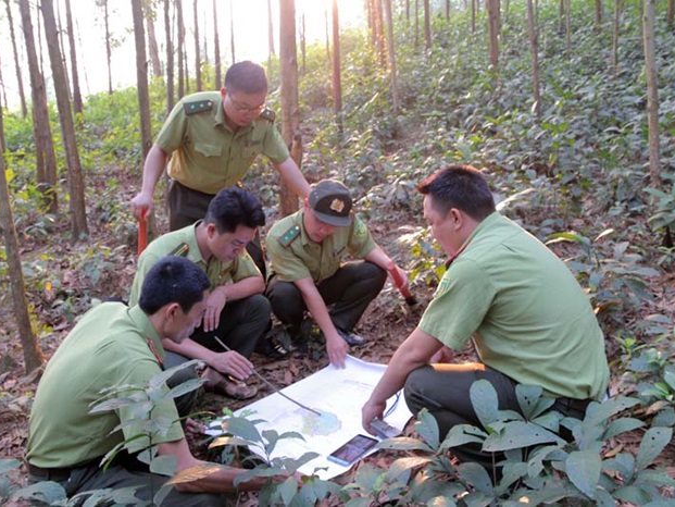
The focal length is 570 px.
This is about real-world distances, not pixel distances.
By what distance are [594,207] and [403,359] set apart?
3326mm

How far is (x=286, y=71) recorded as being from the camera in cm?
493

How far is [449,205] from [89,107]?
16853mm

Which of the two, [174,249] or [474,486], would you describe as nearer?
[474,486]

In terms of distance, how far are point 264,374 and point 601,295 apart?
2023 millimetres

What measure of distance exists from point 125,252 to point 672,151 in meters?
5.43

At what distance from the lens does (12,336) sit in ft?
14.1

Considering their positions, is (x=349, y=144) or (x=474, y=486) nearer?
(x=474, y=486)

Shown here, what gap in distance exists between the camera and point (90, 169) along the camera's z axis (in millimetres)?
9995

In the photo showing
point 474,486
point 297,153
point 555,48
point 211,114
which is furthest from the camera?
point 555,48

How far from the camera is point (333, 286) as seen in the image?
150 inches

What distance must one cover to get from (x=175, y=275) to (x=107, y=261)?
3.38 metres

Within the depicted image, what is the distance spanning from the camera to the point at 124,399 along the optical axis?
1.65 m

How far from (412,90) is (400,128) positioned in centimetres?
179

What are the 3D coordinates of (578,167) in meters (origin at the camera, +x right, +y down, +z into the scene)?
(2.17, -0.78, 5.16)

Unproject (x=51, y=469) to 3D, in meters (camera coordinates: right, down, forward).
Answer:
(-1.03, 0.78, 2.05)

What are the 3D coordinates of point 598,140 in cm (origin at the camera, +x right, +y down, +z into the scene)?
(259, -111, 568)

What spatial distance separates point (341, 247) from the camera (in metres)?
3.68

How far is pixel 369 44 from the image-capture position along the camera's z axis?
15.1m

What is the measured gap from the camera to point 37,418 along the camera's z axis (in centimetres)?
208

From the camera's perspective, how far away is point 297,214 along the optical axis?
3.59 metres

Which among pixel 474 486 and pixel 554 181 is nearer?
pixel 474 486

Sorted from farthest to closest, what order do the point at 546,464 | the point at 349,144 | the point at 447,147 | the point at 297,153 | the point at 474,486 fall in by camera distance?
the point at 349,144, the point at 447,147, the point at 297,153, the point at 546,464, the point at 474,486
